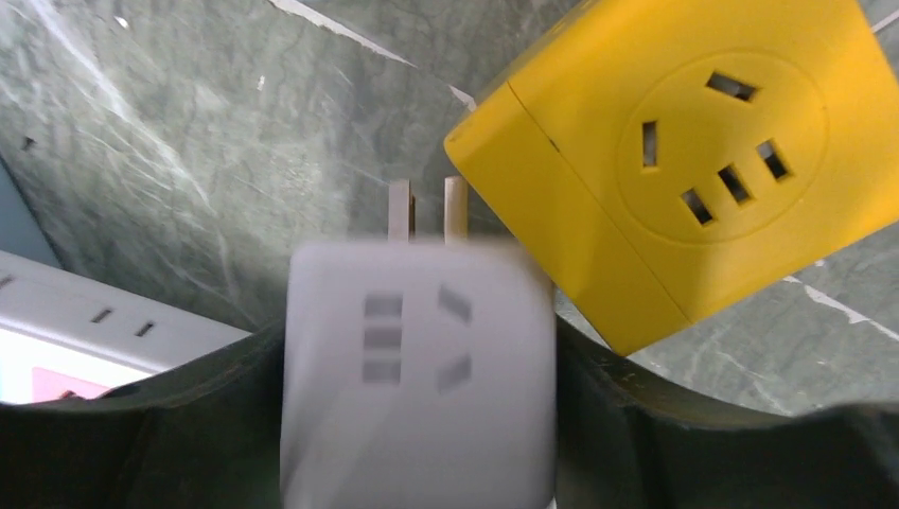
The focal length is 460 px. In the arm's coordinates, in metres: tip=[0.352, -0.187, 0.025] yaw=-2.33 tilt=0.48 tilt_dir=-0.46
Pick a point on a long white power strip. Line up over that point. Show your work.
Long white power strip: pixel (91, 338)
Going straight down, the gripper lands at: (429, 310)
Error right in the picture ≈ -0.094 m
Error up in the picture ≈ 0.002 m
Picture right, in the arm's axes = (cos(yaw), sin(yaw)) = (cos(-2.33), sin(-2.33)) = (-0.688, -0.725)
Picture up, in the arm's axes = (-sin(yaw), cos(yaw)) = (0.725, -0.688)
Move = error right × picture right + error up × picture up = -0.094 × (-0.688, -0.725) + 0.002 × (0.725, -0.688) = (0.066, 0.067) m
Target = tip + move = (0.352, -0.187) + (0.066, 0.067) = (0.418, -0.120) m
Distance to move = √(0.066² + 0.067²) = 0.094 m
Lined up before the move (within 0.02 m)? 0.094 ≥ 0.02, so no
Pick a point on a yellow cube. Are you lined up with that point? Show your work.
Yellow cube: pixel (675, 147)
Going straight down, the gripper lands at: (429, 310)
Error right in the picture ≈ 0.050 m
Error up in the picture ≈ 0.064 m
Picture right, in the arm's axes = (cos(yaw), sin(yaw)) = (cos(-2.33), sin(-2.33)) = (-0.688, -0.725)
Picture up, in the arm's axes = (-sin(yaw), cos(yaw)) = (0.725, -0.688)
Move = error right × picture right + error up × picture up = 0.050 × (-0.688, -0.725) + 0.064 × (0.725, -0.688) = (0.012, -0.080) m
Target = tip + move = (0.352, -0.187) + (0.012, -0.080) = (0.364, -0.267) m
Distance to move = √(0.012² + (-0.080)²) = 0.081 m
Lined up (within 0.02 m)? 0.081 ≥ 0.02, so no
